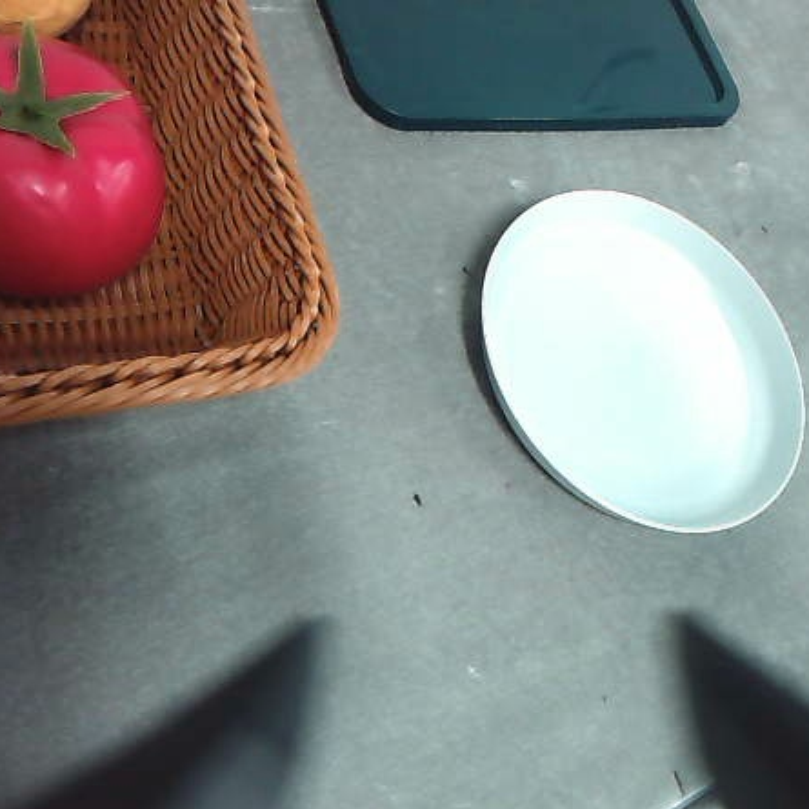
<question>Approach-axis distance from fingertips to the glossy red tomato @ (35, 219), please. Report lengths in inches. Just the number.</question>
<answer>5.9</answer>
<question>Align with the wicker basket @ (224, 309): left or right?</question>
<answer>left</answer>
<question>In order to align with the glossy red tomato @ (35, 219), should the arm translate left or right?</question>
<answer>left</answer>
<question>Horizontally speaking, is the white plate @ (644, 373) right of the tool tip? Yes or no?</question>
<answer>yes</answer>
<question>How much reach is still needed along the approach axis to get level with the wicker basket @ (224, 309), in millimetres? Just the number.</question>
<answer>210</answer>
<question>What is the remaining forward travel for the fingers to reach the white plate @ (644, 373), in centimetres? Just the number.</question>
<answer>30.0</answer>
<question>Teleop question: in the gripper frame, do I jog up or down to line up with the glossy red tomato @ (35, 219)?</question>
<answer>up</answer>
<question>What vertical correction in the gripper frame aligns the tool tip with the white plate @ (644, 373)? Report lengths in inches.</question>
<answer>down by 1.8</answer>
